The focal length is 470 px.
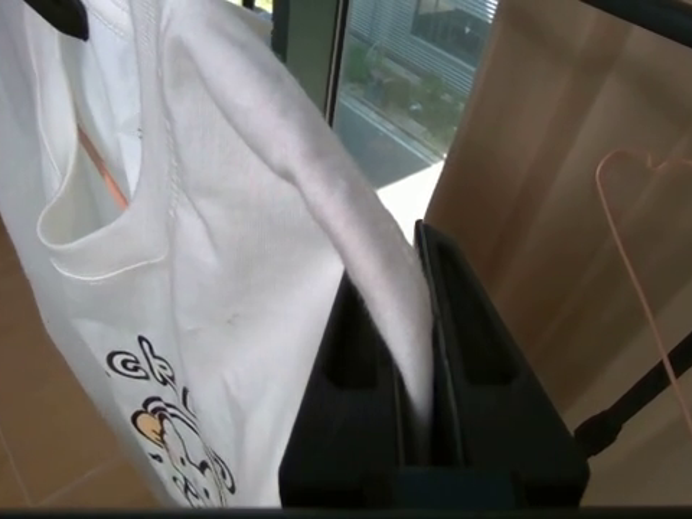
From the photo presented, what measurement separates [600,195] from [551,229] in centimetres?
8.4

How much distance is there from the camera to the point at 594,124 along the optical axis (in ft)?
1.81

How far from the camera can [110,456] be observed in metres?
1.16

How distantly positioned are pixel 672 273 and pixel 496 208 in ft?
0.91

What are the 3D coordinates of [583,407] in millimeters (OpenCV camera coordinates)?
(391, 244, 748)

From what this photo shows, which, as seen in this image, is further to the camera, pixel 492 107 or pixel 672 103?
pixel 492 107

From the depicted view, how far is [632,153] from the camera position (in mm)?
544

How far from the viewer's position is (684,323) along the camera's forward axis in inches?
22.15

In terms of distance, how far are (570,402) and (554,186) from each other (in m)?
0.39

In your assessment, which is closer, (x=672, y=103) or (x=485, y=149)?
(x=672, y=103)

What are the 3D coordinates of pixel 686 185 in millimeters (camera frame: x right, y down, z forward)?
(393, -86, 516)

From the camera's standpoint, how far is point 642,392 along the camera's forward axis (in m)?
0.43

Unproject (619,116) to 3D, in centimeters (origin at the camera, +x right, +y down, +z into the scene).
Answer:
(32.3, -17.0, 53.4)

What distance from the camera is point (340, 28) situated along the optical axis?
1193 millimetres

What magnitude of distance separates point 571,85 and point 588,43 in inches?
2.03

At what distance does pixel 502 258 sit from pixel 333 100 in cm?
78.8

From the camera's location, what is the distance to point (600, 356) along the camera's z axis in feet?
2.28

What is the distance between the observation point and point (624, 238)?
0.60 m

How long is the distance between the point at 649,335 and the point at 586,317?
0.12 m

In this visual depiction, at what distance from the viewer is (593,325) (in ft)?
2.29
